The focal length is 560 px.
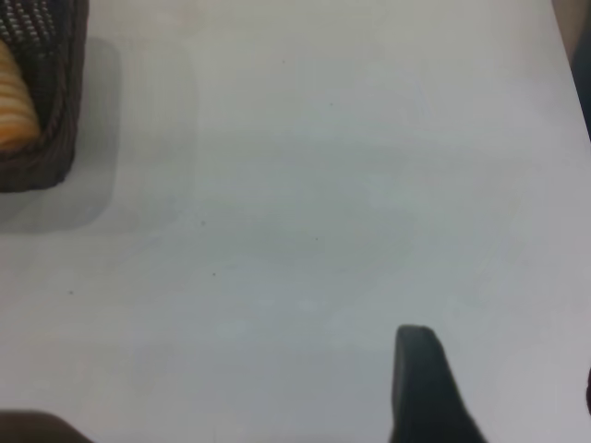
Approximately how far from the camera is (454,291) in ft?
1.450

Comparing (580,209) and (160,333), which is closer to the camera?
(160,333)

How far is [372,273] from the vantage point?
44.5cm

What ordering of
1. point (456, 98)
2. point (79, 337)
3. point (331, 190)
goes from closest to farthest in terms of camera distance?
point (79, 337)
point (331, 190)
point (456, 98)

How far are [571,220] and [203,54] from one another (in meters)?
0.357

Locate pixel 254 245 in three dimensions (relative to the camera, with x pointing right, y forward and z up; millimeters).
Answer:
(-29, 449, -16)

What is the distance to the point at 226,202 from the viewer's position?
1.524 feet

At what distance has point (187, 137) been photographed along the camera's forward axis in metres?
0.490

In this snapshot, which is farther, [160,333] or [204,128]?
[204,128]

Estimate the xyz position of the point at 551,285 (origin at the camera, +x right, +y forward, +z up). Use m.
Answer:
(0.207, 0.449, -0.047)

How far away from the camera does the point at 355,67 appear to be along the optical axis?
1.750ft

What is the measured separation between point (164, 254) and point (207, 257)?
0.109ft

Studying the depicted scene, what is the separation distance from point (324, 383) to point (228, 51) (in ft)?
1.043

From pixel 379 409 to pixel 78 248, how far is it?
257 millimetres

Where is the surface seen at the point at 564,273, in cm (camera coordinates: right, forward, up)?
(21.9, 45.4, -3.8)

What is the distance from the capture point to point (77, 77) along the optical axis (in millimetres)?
413

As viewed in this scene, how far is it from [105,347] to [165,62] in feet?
0.874

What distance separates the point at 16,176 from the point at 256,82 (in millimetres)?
222

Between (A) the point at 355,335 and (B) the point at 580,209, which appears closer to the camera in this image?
(A) the point at 355,335

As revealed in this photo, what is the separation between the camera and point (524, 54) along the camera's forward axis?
1.809 feet

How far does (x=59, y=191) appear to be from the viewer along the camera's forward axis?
46.1 cm

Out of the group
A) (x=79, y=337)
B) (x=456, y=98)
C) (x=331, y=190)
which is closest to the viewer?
(x=79, y=337)

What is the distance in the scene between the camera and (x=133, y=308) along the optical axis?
422 millimetres
